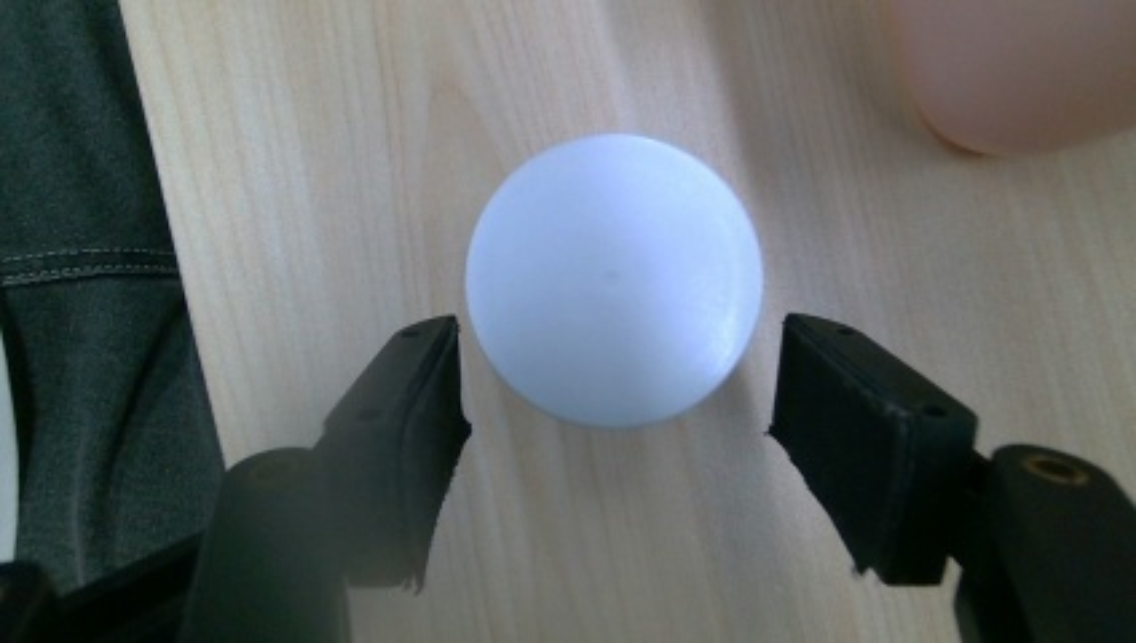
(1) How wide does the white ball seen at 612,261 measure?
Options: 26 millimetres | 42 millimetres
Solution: 42 millimetres
